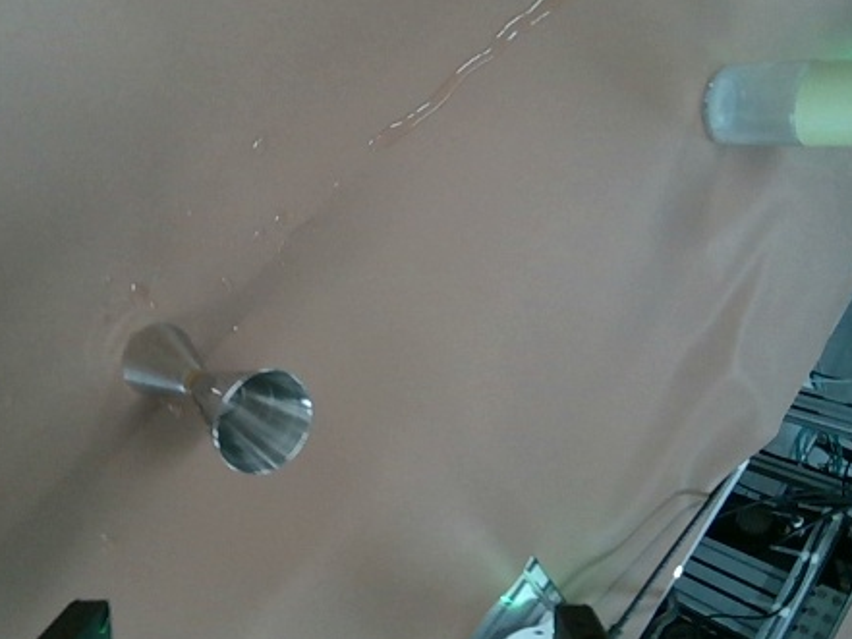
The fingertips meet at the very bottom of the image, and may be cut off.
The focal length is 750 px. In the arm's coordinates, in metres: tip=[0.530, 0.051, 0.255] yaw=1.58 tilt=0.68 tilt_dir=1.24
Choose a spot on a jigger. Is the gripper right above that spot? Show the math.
Jigger: at (257, 410)
Where the gripper would land: (33, 338)
Error right in the image ~ 0.069 m
Error up in the image ~ -0.025 m
Image right, in the arm's axes = (cos(yaw), sin(yaw)) = (cos(1.58), sin(1.58)) = (-0.009, 1.000)
Image up, in the arm's axes = (-sin(yaw), cos(yaw)) = (-1.000, -0.009)
Move = error right * image right + error up * image up = 0.069 * (-0.009, 1.000) + (-0.025) * (-1.000, -0.009) = (0.024, 0.069) m
Target = tip + move = (0.530, 0.051) + (0.024, 0.069) = (0.554, 0.120) m
Length of the move = sqrt(0.024**2 + 0.069**2) = 0.073 m
Lined up (within 0.02 m)? 0.073 >= 0.02, so no
